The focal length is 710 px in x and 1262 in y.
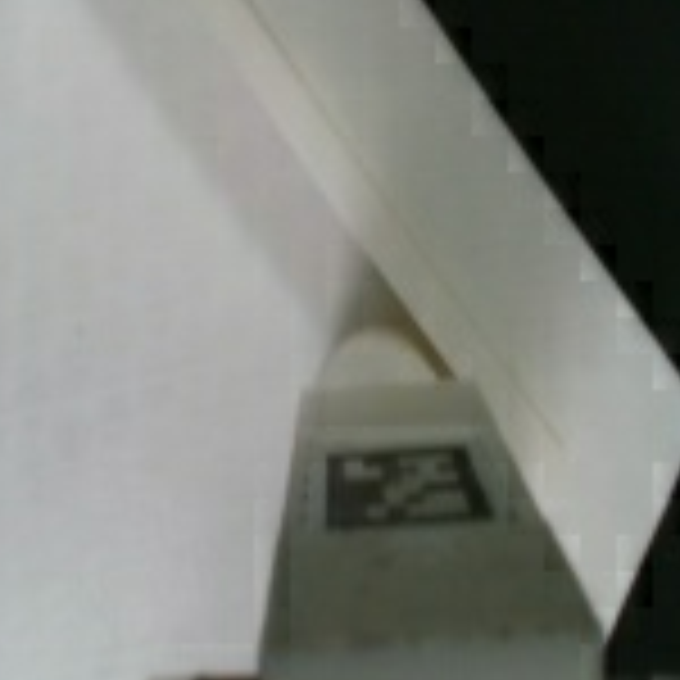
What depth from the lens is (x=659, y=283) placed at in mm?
164

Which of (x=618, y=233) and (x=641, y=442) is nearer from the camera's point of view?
(x=641, y=442)

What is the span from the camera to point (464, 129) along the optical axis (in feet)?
0.440

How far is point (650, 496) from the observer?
5.52 inches

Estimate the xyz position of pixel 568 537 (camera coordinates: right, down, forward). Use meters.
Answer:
(0.045, 0.022, 0.140)

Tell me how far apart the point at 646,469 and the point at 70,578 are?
12.5cm

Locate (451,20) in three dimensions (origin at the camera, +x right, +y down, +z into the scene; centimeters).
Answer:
(2.5, -4.0, 16.0)

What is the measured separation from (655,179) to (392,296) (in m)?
0.063

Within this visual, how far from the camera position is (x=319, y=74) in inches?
5.25

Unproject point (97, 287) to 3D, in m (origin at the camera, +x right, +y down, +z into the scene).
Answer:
(-0.053, -0.006, 0.161)

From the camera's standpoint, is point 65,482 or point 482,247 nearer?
point 482,247

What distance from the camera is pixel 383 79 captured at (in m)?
0.133

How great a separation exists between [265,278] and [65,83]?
48 mm

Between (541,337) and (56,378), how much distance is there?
0.105 meters

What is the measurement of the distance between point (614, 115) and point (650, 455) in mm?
47

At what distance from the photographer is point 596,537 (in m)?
0.140

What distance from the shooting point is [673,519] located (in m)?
0.168

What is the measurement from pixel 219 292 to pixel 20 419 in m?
0.047

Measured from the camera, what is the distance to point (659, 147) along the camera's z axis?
0.162 meters

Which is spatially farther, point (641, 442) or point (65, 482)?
point (65, 482)

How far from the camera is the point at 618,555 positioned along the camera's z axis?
0.141m
